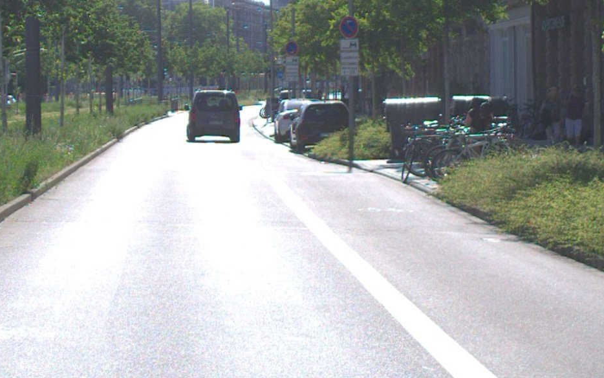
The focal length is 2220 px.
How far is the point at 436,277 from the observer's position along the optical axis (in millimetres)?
20217

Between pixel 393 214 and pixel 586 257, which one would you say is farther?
pixel 393 214

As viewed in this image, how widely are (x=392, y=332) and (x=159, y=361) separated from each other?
260 centimetres

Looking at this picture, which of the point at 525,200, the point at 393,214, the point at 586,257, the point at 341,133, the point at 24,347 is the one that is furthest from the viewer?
the point at 341,133

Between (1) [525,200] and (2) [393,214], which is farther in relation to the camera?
(2) [393,214]

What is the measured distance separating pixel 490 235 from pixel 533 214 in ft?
2.75

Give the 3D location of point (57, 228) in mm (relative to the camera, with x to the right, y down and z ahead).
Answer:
(-2830, 450, 25580)

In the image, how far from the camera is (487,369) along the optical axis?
43.2 feet

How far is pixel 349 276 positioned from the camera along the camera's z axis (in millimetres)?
19867

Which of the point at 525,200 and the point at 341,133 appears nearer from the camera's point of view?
the point at 525,200

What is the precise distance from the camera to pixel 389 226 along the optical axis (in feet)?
90.8

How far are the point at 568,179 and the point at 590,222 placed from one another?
5193mm

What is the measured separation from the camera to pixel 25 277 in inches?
745

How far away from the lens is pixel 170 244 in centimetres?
2341

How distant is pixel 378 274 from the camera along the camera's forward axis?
20170 mm

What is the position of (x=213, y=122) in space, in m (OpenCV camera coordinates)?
(-3.08, -2.32, 77.36)

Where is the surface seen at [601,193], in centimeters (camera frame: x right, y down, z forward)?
(342, 4, 2550)

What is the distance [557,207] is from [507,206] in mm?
3555

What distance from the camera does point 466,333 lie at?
15.1m

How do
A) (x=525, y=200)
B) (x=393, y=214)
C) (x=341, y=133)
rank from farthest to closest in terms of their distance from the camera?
(x=341, y=133) → (x=393, y=214) → (x=525, y=200)

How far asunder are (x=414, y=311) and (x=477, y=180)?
57.5ft

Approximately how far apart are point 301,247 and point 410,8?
4103cm

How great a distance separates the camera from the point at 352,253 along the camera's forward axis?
22835 millimetres
